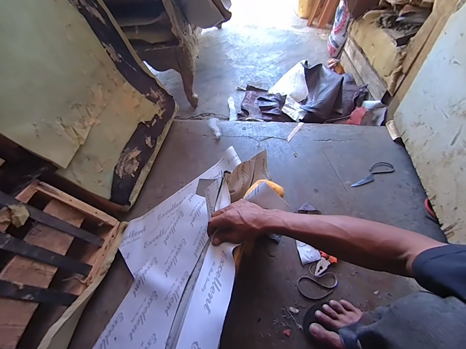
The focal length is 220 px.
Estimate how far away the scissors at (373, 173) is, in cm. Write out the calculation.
Edges: (350, 186), (393, 166)
True size parallel to the image plane ≈ 17.0 cm
Size in the image = √((393 - 350)² + (186 - 166)²) = 47 px
Depth = focal length · true size / size in the image = 220 · 17.0 / 47 = 79.6 cm
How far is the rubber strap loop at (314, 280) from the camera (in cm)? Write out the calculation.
Edges: (298, 277), (333, 290)
True size parallel to the image plane ≈ 10.1 cm
Size in the image = √((333 - 298)² + (290 - 277)²) = 37 px
Depth = focal length · true size / size in the image = 220 · 10.1 / 37 = 60.1 cm
